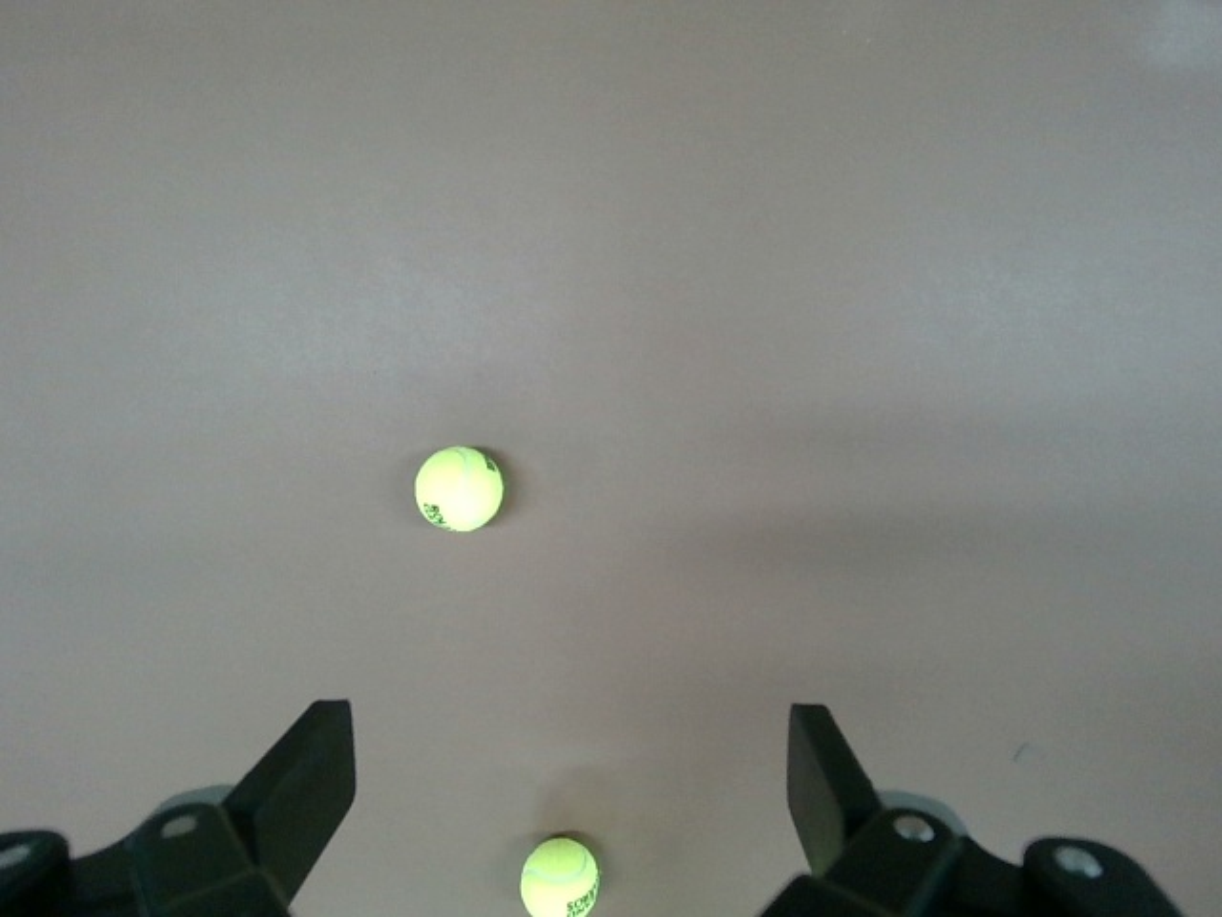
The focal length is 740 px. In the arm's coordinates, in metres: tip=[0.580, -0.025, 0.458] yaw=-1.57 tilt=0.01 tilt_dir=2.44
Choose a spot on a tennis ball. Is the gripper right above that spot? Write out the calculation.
Tennis ball: pixel (461, 488)
Going straight down, the gripper lands at: (609, 487)
Offset right in the picture ≈ -0.115 m
Offset up in the picture ≈ 0.008 m
Picture right, in the arm's axes = (cos(yaw), sin(yaw)) = (cos(-1.57), sin(-1.57)) = (0.001, -1.000)
Picture up, in the arm's axes = (-sin(yaw), cos(yaw)) = (1.000, 0.001)
Move = offset right × picture right + offset up × picture up = -0.115 × (0.001, -1.000) + 0.008 × (1.000, 0.001) = (0.008, 0.115) m
Target = tip + move = (0.580, -0.025) + (0.008, 0.115) = (0.588, 0.090) m
Length of the move = √(0.008² + 0.115²) = 0.115 m
Lined up (within 0.02 m)? 0.115 ≥ 0.02, so no
